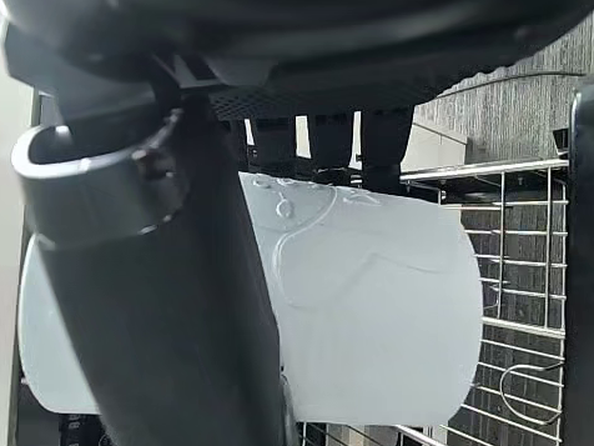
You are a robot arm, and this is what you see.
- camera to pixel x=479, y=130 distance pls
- Depth: 67.5 centimeters.
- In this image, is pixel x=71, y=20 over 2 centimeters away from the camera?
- Yes.
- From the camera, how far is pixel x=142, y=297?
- 5.3 centimeters, roughly.
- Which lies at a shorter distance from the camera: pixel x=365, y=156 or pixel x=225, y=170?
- Pixel x=225, y=170 is closer.
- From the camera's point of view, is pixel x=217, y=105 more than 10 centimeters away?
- No.
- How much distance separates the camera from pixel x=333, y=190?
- Depth: 11.0 centimeters.
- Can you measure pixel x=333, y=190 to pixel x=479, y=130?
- It's about 66.4 centimeters.
